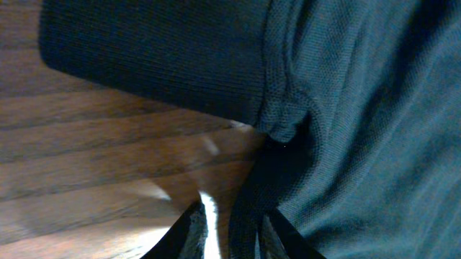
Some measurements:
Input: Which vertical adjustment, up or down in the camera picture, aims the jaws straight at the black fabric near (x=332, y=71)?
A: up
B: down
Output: A
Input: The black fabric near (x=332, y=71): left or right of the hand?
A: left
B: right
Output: B
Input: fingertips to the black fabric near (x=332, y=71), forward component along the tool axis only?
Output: 2.4 cm.
